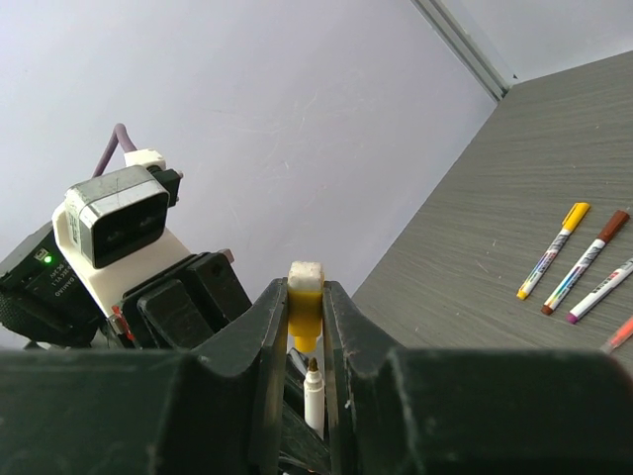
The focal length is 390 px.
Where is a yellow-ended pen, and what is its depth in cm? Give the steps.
Pixel: (579, 210)
Edge pixels: (518, 297), (584, 203)
Span in the image = √((584 − 518)² + (297 − 203)²) = 115 px
Physical span ≈ 14.0 cm
Distance = focal length × physical span / span in the image = 390 × 14.0 / 115 = 47.5 cm
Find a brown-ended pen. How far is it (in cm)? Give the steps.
Pixel: (620, 217)
Edge pixels: (543, 312), (624, 212)
Span in the image = √((624 − 543)² + (312 − 212)²) = 129 px
Physical span ≈ 13.8 cm
Distance = focal length × physical span / span in the image = 390 × 13.8 / 129 = 41.7 cm
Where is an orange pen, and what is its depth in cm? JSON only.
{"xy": [625, 332], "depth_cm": 34.5}
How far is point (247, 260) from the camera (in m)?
0.770
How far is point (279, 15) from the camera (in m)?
0.713
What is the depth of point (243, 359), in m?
0.074
